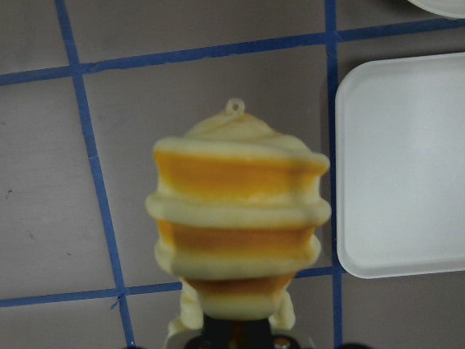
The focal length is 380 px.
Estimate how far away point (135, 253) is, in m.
0.41
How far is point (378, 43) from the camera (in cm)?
35.1
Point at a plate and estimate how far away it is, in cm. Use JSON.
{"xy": [400, 118], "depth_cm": 36.9}
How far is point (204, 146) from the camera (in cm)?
11.9
